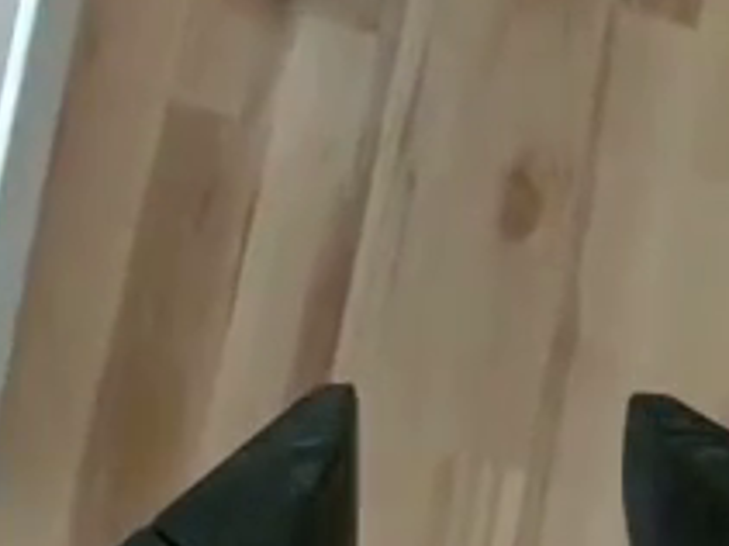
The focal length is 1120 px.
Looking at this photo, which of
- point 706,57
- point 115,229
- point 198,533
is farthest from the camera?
point 706,57

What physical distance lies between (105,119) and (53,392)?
4.28 inches

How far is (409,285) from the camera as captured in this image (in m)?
0.464

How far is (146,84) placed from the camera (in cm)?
45.2

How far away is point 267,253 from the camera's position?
0.454 metres

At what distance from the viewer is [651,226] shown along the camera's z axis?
1.594 ft

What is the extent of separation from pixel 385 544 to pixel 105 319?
0.142 meters

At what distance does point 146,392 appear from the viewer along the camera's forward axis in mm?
440

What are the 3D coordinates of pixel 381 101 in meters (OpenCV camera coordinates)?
(0.008, -0.072, 0.470)

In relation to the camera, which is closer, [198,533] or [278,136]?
[198,533]

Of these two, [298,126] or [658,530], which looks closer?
[658,530]

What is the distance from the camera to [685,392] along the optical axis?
1.576 ft

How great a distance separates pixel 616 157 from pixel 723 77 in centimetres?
6.6

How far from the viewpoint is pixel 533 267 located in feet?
1.555

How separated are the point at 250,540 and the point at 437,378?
0.389 metres

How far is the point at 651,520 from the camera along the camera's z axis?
9.5 cm

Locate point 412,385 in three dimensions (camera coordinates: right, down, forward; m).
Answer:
(0.020, 0.046, 0.459)

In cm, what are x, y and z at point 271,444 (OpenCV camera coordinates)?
(-0.8, 1.4, 9.3)

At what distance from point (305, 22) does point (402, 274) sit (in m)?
0.113

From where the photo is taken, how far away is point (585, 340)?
47.5 cm

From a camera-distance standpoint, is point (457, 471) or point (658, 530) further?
point (457, 471)

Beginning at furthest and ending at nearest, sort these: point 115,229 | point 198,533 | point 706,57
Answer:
1. point 706,57
2. point 115,229
3. point 198,533

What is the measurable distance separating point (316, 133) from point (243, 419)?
120 millimetres
